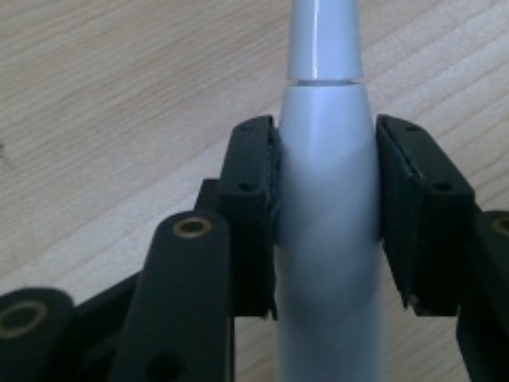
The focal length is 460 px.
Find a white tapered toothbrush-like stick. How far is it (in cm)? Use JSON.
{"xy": [326, 228], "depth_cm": 9.1}
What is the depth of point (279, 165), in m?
0.10
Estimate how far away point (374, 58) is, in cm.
16.2
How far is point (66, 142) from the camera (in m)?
0.16
